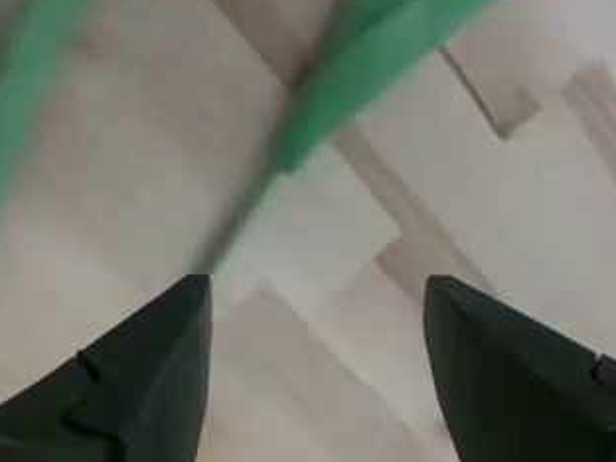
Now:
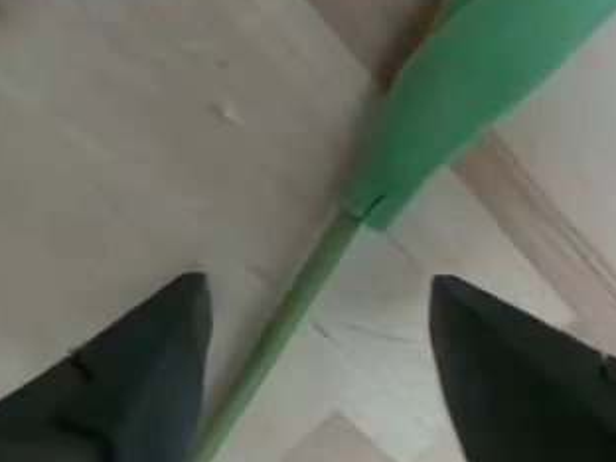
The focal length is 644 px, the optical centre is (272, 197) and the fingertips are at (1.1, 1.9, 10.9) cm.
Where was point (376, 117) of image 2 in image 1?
[288, 113]
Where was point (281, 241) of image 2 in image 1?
[235, 178]
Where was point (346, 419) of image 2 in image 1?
[270, 286]
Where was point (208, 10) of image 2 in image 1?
[202, 51]
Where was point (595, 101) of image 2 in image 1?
[410, 107]
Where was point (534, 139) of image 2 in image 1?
[375, 126]
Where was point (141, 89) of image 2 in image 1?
[163, 94]
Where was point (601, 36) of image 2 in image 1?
[413, 73]
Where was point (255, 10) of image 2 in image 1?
[224, 51]
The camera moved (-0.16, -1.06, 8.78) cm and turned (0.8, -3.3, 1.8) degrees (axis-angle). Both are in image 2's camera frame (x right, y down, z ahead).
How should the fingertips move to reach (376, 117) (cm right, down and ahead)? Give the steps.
Same point in image 1: (288, 113)
Lens distortion: small
With the camera's turn undone = (288, 113) rotated by (-0.8, 3.3, -1.8) degrees = (323, 121)
Parallax in x = 323 − 376 = -53 px
Pixels from centre = 323 − 272 = 51 px
Depth = (focal length × move right − pixels from centre × move ahead) ÷ parallax = (644 × (-0.16) − 51 × 8.78) ÷ (-53) = (-103.04 − 447.78) ÷ (-53) = -550.82 ÷ (-53) = 10.4 cm
Right of the camera = (x − centre x) × depth ÷ focal length = (376 − 272) × 10.4 ÷ 644 = 1.7 cm
Down from the camera = (y − centre y) × depth ÷ focal length = (117 − 197) × 10.4 ÷ 644 = -1.3 cm
Offset = (right, down, depth) − fingertips = (1.7, -1.3, 10.4) − (1.1, 1.9, 10.9) = (0.6, -3.2, -0.5) cm
Would the fingertips close on that exact spot? no
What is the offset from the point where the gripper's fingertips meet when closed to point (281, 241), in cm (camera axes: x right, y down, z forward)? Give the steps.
Same point in image 1: (235, 178)
Lens distortion: small
With the camera's turn undone = (235, 178) rotated by (-0.8, 3.3, -1.8) degrees = (272, 188)
Parallax in y = 188 − 241 = -53 px
Pixels from centre = 188 − 197 = -9 px
Depth = (focal length × move down − pixels from centre × move ahead) ÷ parallax = (644 × (-1.06) − (-9) × 8.78) ÷ (-53) = (-682.64 − (-79.02)) ÷ (-53) = -603.62 ÷ (-53) = 11.4 cm
Right of the camera = (x − centre x) × depth ÷ focal length = (281 − 272) × 11.4 ÷ 644 = 0.2 cm
Down from the camera = (y − centre y) × depth ÷ focal length = (241 − 197) × 11.4 ÷ 644 = 0.8 cm
Offset = (right, down, depth) − fingertips = (0.2, 0.8, 11.4) − (1.1, 1.9, 10.9) = (-0.9, -1.1, 0.5) cm
Would the fingertips close on that exact spot? maybe
